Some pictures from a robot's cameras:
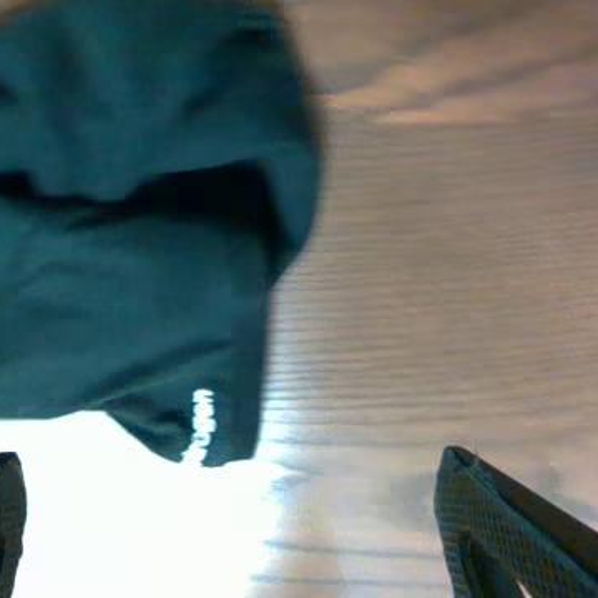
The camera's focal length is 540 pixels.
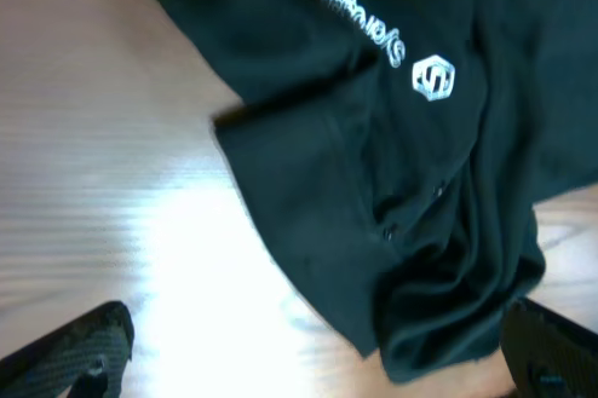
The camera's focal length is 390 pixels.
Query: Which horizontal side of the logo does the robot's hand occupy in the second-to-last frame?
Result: right
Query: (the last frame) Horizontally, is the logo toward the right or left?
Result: right
